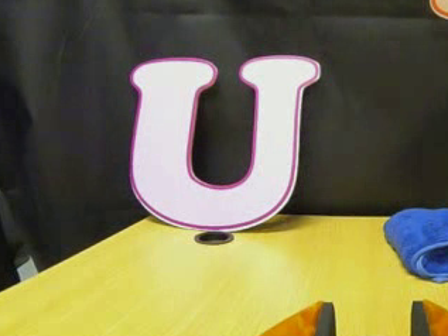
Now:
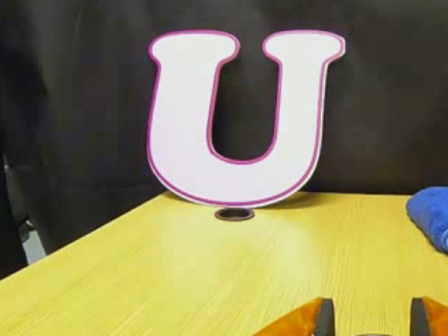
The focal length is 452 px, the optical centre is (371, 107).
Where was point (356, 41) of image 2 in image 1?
[331, 65]
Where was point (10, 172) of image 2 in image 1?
[1, 197]
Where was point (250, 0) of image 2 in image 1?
[227, 26]
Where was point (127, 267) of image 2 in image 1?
[106, 290]
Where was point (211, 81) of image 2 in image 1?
[190, 107]
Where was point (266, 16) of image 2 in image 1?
[242, 42]
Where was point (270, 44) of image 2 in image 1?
[247, 70]
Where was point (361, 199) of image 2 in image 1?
[339, 222]
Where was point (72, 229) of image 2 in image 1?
[60, 251]
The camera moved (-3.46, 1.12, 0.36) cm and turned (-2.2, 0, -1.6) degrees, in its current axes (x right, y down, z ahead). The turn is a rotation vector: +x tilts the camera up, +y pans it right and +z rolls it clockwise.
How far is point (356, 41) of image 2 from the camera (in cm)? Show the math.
Match in image 1: (331, 65)
Lens distortion: too large to triangulate
Depth ≈ 65.7 cm
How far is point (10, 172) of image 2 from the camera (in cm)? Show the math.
Match in image 1: (1, 197)
Lens distortion: too large to triangulate
Depth ≈ 54.9 cm
